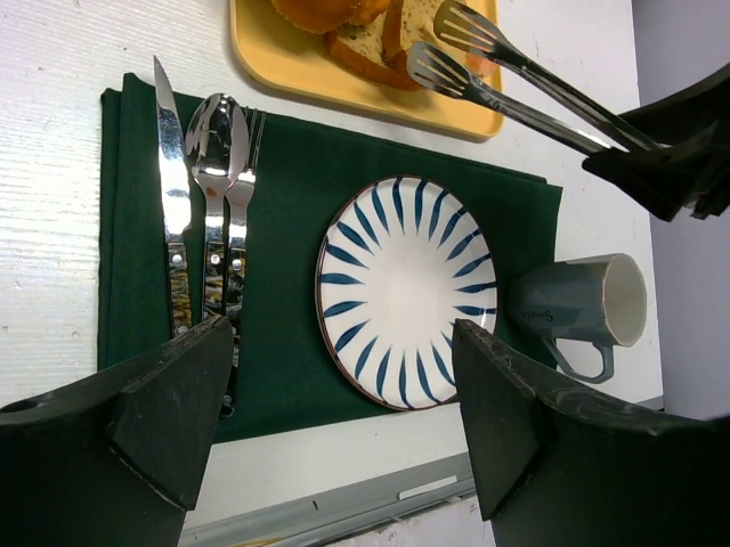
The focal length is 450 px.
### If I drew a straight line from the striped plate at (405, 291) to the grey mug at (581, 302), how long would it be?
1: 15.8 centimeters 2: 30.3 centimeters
1

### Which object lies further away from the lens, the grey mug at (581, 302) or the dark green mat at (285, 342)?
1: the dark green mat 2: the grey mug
2

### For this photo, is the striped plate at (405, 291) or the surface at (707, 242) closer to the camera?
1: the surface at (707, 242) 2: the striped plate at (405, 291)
2

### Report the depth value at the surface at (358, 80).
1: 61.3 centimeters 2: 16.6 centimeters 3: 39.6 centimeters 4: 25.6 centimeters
3

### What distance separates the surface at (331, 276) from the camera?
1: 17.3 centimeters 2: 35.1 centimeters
2

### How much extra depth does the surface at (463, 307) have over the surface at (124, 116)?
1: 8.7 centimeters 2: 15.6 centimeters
2

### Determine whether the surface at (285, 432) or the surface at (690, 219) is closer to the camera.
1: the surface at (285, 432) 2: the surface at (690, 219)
1

